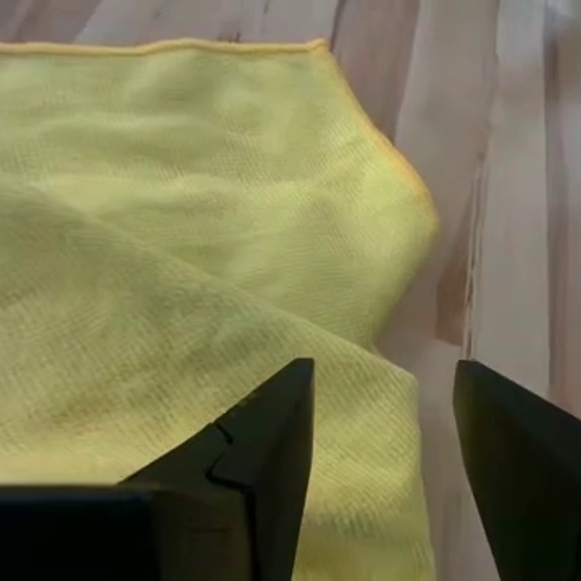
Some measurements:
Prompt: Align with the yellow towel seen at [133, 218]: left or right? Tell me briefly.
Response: To center on the yellow towel seen at [133, 218], the arm must translate left.

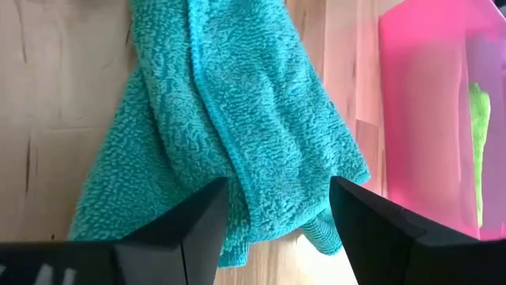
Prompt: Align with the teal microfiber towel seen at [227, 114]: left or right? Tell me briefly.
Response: To center on the teal microfiber towel seen at [227, 114], the arm must translate left.

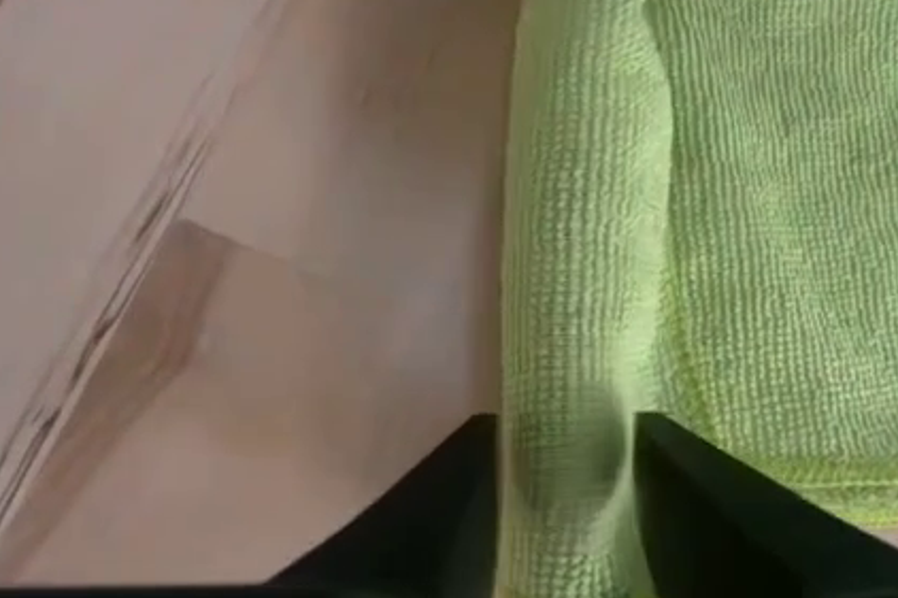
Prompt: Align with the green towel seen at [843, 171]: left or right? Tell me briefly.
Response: To center on the green towel seen at [843, 171], the arm must translate right.

